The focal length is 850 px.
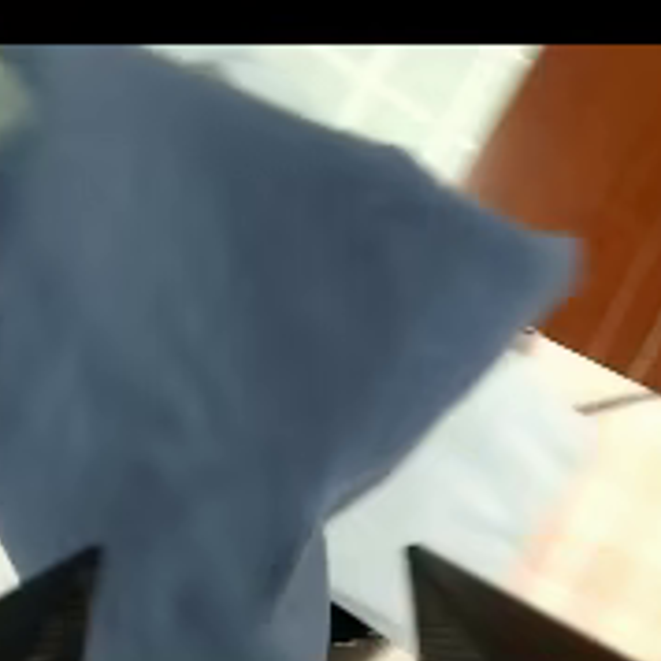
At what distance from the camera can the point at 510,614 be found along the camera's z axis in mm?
153

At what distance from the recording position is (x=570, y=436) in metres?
0.549

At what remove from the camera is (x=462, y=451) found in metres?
0.522

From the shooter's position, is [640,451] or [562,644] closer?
[562,644]

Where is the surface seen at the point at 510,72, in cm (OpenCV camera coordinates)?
(10.2, -14.8, 52.0)

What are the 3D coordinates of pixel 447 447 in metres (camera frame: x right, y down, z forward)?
(0.070, 0.071, 0.518)

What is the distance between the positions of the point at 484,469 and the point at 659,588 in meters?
0.164

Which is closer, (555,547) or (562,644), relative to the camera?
(562,644)

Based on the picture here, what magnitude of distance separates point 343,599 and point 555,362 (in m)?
0.195

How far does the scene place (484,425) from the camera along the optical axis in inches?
20.70

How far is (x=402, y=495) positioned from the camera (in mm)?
511

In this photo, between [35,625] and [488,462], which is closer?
[35,625]

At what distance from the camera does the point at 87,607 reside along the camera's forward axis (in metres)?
0.173

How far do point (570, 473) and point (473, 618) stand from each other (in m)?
0.419

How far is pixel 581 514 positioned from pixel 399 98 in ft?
0.933

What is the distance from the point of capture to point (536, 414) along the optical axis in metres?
0.538

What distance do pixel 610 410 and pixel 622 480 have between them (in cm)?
4.9

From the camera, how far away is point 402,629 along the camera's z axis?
0.514 metres

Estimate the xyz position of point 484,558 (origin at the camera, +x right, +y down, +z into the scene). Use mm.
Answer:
(96, 143, 533)

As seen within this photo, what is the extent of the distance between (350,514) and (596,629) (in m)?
0.200

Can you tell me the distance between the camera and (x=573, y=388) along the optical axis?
547 mm
